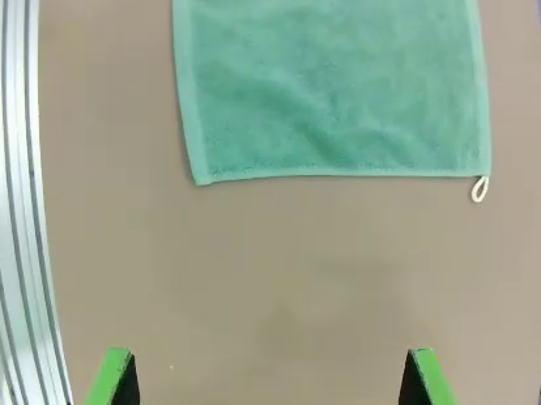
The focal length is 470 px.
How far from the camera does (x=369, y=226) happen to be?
48.0cm

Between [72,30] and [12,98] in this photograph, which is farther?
[12,98]

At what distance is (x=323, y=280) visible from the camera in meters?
0.47

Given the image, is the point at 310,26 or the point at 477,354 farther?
the point at 477,354

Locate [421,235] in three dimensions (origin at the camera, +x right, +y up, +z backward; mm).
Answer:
(164, -34, -496)

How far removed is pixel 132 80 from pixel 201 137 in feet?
0.28

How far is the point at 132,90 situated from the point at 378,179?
25.8 centimetres

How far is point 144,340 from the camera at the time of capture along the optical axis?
429 mm

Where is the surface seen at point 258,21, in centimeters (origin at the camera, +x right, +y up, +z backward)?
(-1.1, 17.7, -44.1)

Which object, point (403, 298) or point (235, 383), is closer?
point (235, 383)

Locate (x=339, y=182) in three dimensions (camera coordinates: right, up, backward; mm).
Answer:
(68, 21, -470)

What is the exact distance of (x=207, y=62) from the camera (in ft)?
1.42

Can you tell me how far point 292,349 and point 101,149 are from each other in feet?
0.89

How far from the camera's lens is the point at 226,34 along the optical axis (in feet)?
1.43

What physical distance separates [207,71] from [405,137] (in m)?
0.21

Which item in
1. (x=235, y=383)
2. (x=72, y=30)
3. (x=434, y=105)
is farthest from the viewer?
(x=434, y=105)

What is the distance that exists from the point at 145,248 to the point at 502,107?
435mm

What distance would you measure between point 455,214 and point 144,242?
335mm

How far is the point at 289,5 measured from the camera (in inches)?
17.65

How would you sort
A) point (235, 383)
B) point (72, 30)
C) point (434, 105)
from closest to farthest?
point (72, 30) < point (235, 383) < point (434, 105)

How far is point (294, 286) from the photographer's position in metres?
0.46

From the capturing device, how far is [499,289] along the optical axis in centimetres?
53.0

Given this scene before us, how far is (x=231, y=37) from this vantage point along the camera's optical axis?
1.431ft
